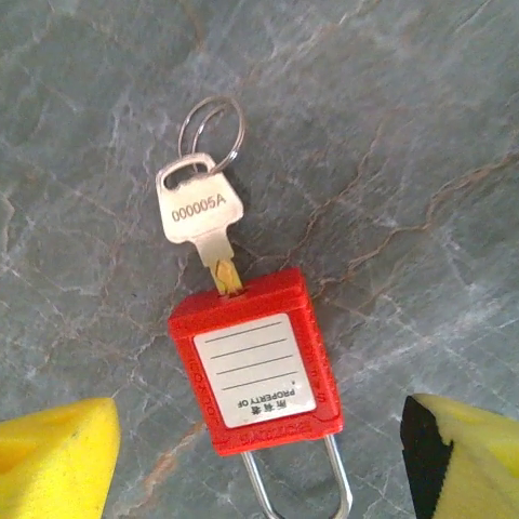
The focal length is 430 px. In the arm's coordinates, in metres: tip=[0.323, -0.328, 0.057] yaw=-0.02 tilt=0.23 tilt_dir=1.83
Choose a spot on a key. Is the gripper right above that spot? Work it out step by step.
Key: at (197, 210)
Going straight down, the gripper lands at: (260, 367)
Error right in the image ≈ -0.018 m
Error up in the image ≈ 0.042 m
Image right, in the arm's axes = (cos(yaw), sin(yaw)) = (cos(-0.02), sin(-0.02)) = (1.000, -0.020)
Image up, in the arm's axes = (-sin(yaw), cos(yaw)) = (0.020, 1.000)
Move = error right × image right + error up × image up = -0.018 × (1.000, -0.020) + 0.042 × (0.020, 1.000) = (-0.017, 0.042) m
New position = tip + move = (0.323, -0.328) + (-0.017, 0.042) = (0.306, -0.286) m
Distance to move = √((-0.017)² + 0.042²) = 0.045 m
Lined up (within 0.02 m)? 0.045 ≥ 0.02, so no
